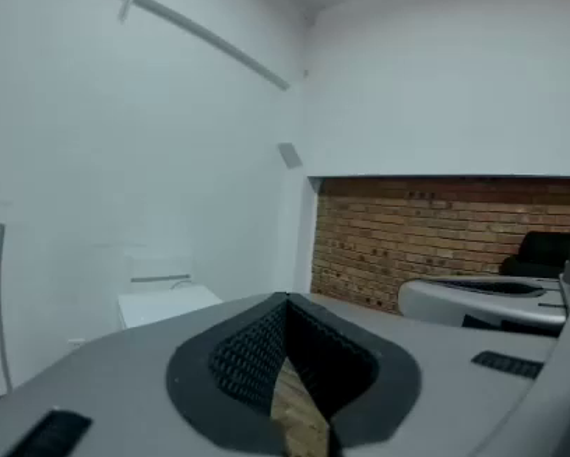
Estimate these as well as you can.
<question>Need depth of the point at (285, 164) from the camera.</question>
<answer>61.5 in</answer>
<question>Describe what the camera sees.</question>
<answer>The view shows a room with tall white walls and a section of brown brick on the right. A large grey piece of equipment with a dark, textured opening fills the foreground, and a similar grey shape with something black behind it is at the right. A white, flat-topped object stands near the left wall.</answer>
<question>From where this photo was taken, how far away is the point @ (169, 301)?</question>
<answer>34.4 in</answer>
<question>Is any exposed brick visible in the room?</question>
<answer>Yes, there is a section of exposed brick wall on the right.</answer>
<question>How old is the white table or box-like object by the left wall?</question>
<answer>Can't tell from the photo.</answer>
